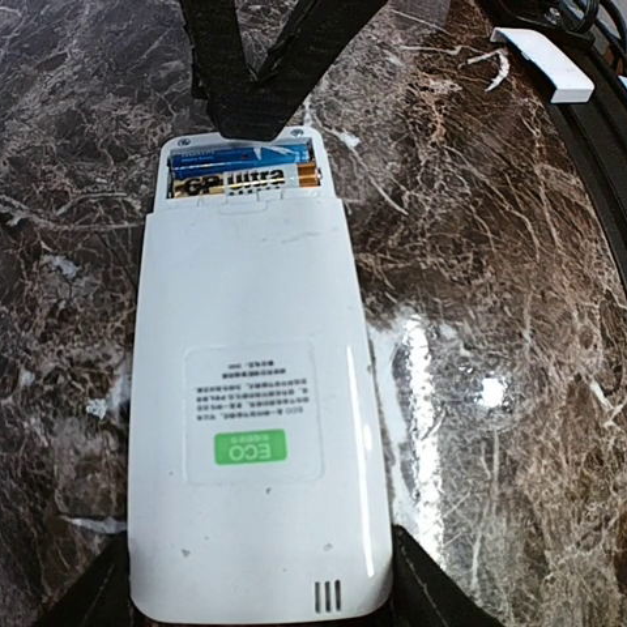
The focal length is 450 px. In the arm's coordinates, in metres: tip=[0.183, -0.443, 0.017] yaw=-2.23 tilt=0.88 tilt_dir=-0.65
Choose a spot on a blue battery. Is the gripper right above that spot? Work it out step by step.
Blue battery: at (191, 163)
Spot straight below the gripper: (262, 552)
Gap right in the image ≈ -0.021 m
Gap up in the image ≈ 0.107 m
Image right, in the arm's axes = (cos(yaw), sin(yaw)) = (cos(-2.23), sin(-2.23)) = (-0.612, -0.790)
Image up, in the arm's axes = (-sin(yaw), cos(yaw)) = (0.790, -0.612)
Move = gap right · image right + gap up · image up = -0.021 · (-0.612, -0.790) + 0.107 · (0.790, -0.612) = (0.097, -0.049) m
Target = tip + move = (0.183, -0.443) + (0.097, -0.049) = (0.280, -0.492) m
Distance to move = √(0.097² + (-0.049)²) = 0.109 m
Lined up (within 0.02 m)? 0.109 ≥ 0.02, so no
